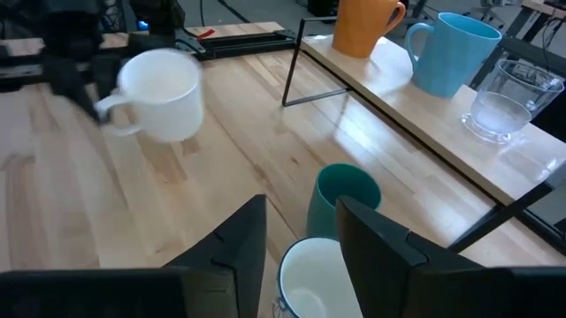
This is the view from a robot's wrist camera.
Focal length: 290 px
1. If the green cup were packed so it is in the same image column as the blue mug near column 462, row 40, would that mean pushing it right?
yes
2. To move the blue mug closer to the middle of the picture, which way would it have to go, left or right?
left
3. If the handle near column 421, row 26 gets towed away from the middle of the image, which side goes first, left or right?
right
